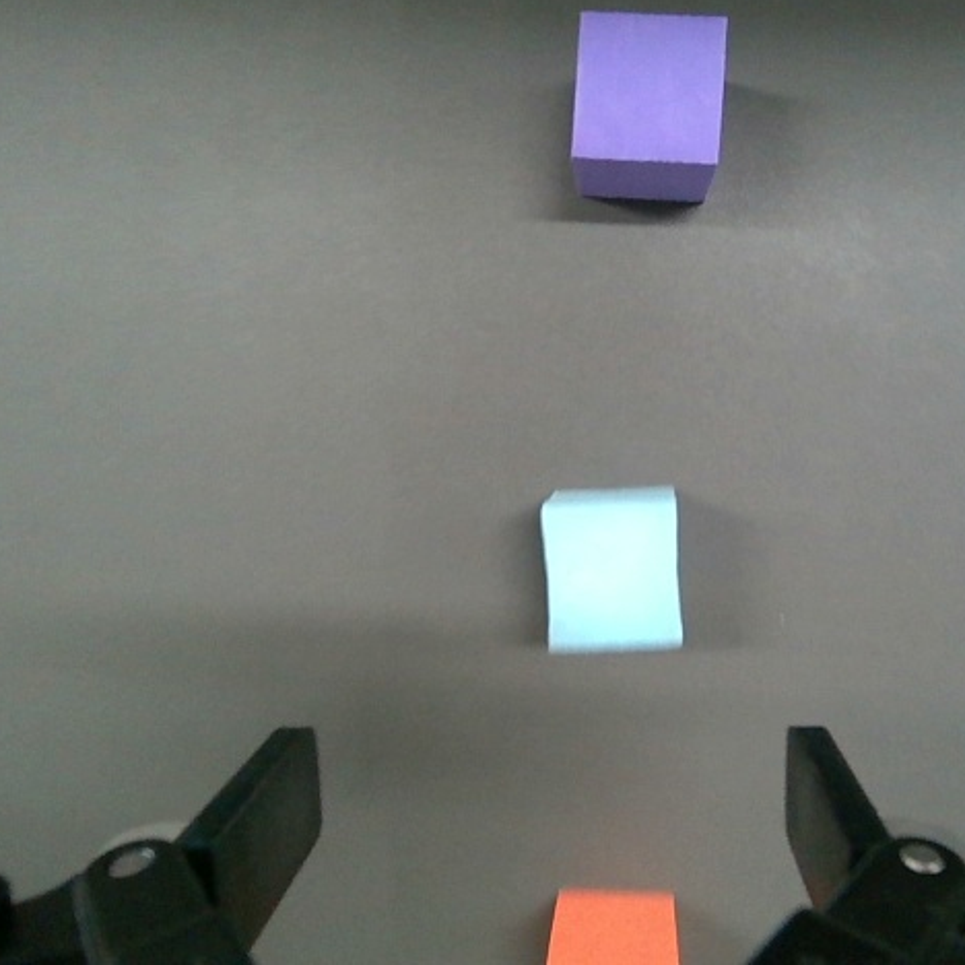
[request] Trimming the picture strip by strip from its bottom, does the purple block @ x=646, y=104 survive longer than the orange block @ x=615, y=930?
[reply] yes
[request] Once the picture is rotated 180 degrees, which would have the smaller top-origin y pixel value, the orange block @ x=615, y=930 or the blue block @ x=615, y=570?
[reply] the orange block
